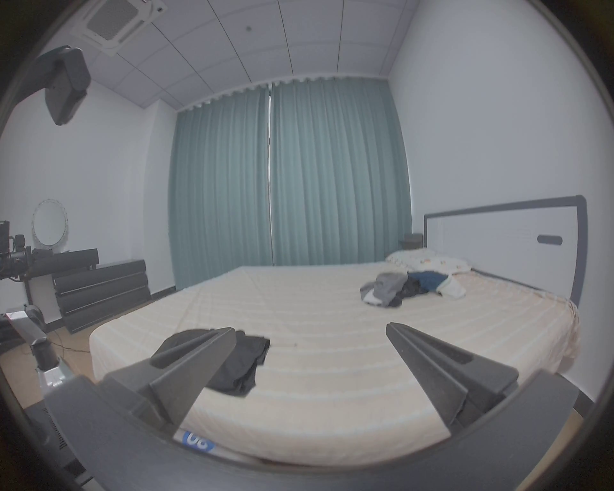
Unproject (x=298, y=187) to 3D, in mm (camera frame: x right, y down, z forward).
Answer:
(-99, -679, 1852)

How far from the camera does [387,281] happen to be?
68.3cm

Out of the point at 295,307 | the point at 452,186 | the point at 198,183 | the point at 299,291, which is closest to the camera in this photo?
the point at 295,307

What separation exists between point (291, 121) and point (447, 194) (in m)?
1.918

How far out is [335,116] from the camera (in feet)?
5.703

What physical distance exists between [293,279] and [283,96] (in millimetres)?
2350

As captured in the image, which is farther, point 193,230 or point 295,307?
point 193,230

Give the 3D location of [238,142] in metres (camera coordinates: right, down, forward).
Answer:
(-0.889, -1.350, 1.854)

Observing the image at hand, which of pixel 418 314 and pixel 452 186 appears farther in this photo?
pixel 452 186

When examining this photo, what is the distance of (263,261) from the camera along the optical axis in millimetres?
1952

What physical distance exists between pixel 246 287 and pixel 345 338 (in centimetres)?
73.6

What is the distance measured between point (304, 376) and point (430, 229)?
1.700 meters

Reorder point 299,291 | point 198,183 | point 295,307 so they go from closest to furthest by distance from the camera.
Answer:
point 295,307
point 299,291
point 198,183

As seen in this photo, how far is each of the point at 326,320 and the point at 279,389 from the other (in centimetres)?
32.9

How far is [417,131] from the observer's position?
1.371 metres

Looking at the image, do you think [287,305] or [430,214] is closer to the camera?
[287,305]

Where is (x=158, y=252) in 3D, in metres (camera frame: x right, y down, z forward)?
(-2.064, 0.092, 1.817)

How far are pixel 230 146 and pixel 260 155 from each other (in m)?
0.476

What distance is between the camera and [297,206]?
6.151ft

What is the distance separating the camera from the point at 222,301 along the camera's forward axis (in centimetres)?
77.2

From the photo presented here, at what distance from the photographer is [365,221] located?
184.0cm

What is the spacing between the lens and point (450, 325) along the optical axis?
420 millimetres

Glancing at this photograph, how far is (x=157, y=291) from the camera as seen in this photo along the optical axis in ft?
5.717
